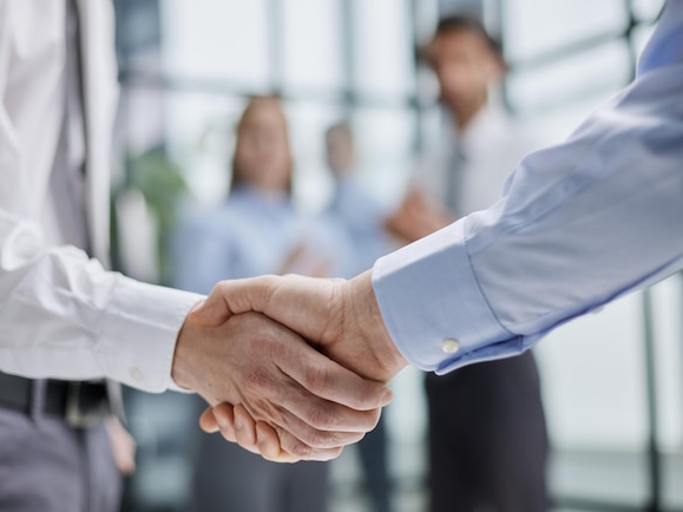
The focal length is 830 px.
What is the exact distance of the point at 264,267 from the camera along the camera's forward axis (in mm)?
3157

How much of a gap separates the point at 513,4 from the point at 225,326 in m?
3.91

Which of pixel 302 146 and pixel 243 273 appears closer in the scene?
pixel 243 273

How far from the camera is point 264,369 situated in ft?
4.15

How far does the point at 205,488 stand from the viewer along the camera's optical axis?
2.66m

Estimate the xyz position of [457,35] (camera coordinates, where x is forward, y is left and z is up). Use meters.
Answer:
(2.61, -0.36, 0.69)

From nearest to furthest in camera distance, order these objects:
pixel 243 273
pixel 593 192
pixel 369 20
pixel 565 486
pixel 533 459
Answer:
pixel 593 192 → pixel 533 459 → pixel 243 273 → pixel 565 486 → pixel 369 20

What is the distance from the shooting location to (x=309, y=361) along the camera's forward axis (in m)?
1.22

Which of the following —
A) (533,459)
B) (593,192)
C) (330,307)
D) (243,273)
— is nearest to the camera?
(593,192)

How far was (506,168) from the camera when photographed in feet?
8.25

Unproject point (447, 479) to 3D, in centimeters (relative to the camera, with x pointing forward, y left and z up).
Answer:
(248, -32, -67)

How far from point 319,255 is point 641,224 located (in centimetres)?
247

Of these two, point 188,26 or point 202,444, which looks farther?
point 188,26

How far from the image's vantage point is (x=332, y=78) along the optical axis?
5114 mm

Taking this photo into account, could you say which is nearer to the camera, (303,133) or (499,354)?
(499,354)

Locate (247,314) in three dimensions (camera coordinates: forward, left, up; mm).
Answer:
(1294, 147, -91)

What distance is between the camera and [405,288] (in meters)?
1.10

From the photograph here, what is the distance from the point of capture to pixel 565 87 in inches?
170

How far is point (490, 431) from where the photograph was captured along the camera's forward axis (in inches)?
90.8

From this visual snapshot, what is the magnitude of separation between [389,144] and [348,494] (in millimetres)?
2175

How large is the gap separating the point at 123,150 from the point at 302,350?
359 centimetres

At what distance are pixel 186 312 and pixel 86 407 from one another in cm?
23

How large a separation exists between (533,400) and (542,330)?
1.30 metres
